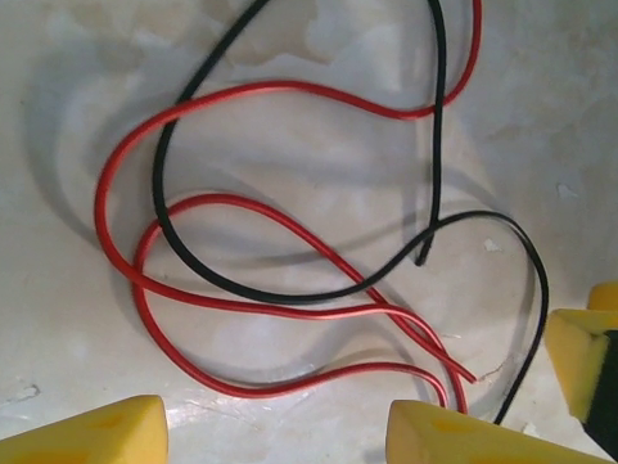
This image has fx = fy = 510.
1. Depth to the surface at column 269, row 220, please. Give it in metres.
around 0.162 m
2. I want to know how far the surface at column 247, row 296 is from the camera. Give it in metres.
around 0.154 m
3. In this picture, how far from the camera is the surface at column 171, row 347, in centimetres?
around 14.6 cm
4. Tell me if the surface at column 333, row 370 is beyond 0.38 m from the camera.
nope
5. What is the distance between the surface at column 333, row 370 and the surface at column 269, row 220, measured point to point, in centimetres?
around 5.9 cm
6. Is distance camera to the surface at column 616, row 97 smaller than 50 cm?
yep
